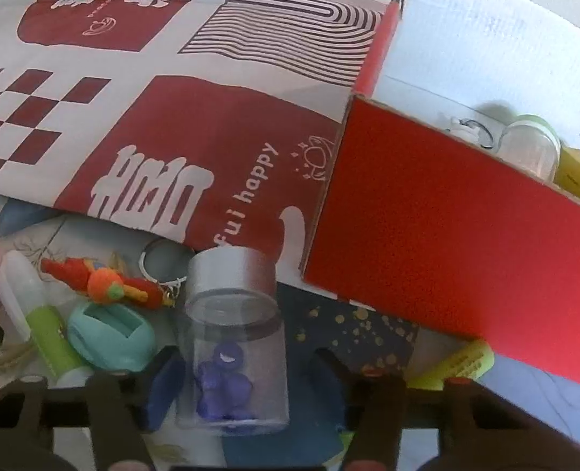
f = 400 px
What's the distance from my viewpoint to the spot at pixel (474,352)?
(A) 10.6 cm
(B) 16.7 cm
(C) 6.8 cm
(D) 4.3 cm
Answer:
(B)
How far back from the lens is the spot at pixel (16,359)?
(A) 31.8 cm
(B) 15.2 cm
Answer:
(B)
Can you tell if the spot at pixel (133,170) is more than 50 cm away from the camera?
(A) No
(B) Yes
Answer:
(A)
